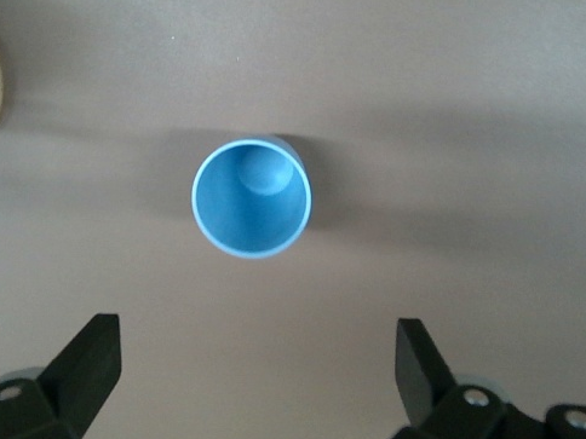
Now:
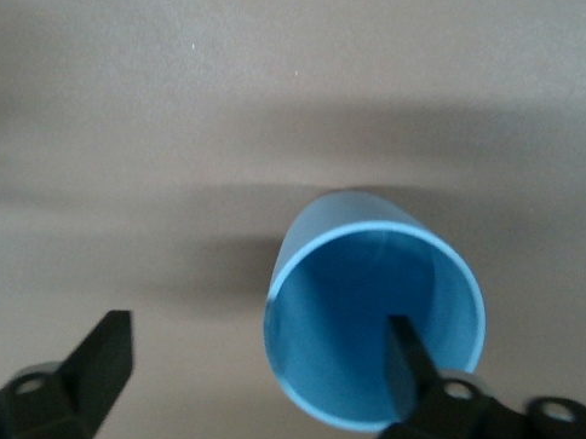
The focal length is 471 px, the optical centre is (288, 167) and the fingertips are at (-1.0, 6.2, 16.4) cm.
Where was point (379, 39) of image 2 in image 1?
[294, 37]
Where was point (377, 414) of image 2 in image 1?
[257, 247]
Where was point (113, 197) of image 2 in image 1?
[118, 132]
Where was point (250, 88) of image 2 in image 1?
[208, 67]
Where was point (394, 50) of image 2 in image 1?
[303, 45]
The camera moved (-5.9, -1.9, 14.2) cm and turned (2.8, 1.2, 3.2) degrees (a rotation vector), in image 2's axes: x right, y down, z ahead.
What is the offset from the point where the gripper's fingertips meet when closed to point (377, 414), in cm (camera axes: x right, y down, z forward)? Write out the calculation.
Match in image 1: (257, 247)
Lens distortion: small
Without the rotation = (257, 247) rotated by (-2.8, -1.2, -3.2) degrees = (252, 273)
Parallax in y = 273 - 414 = -141 px
Pixels from centre = 273 - 167 = 106 px
Depth = (focal length * move down - pixels from centre * move ahead) / parallax = (471 * (-1.9) - 106 * 14.2) / (-141) = (-894.9 - 1505.2) / (-141) = -2400.1 / (-141) = 17.0 cm
Right of the camera = (x - centre x) * depth / focal length = (377 - 288) * 17.0 / 471 = 3.2 cm
Down from the camera = (y - centre y) * depth / focal length = (414 - 167) * 17.0 / 471 = 8.9 cm
From the fingertips = (right, down, depth) - fingertips = (3.2, 8.9, 17.0) - (-1.0, 6.2, 16.4) = (4.2, 2.7, 0.6) cm
Between the fingers? no
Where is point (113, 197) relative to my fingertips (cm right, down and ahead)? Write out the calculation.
Match in image 1: (118, 132)
Lens distortion: small
Without the rotation = (118, 132) rotated by (-2.8, -1.2, -3.2) degrees = (106, 165)
Parallax in y = 165 - 197 = -32 px
Pixels from centre = 165 - 167 = -2 px
Depth = (focal length * move down - pixels from centre * move ahead) / parallax = (471 * (-1.9) - (-2) * 14.2) / (-32) = (-894.9 - (-28.4)) / (-32) = -866.5 / (-32) = 27.1 cm
Right of the camera = (x - centre x) * depth / focal length = (113 - 288) * 27.1 / 471 = -10.1 cm
Down from the camera = (y - centre y) * depth / focal length = (197 - 167) * 27.1 / 471 = 1.7 cm
From the fingertips = (right, down, depth) - fingertips = (-10.1, 1.7, 27.1) - (-1.0, 6.2, 16.4) = (-9.1, -4.5, 10.7) cm
Between the fingers? no
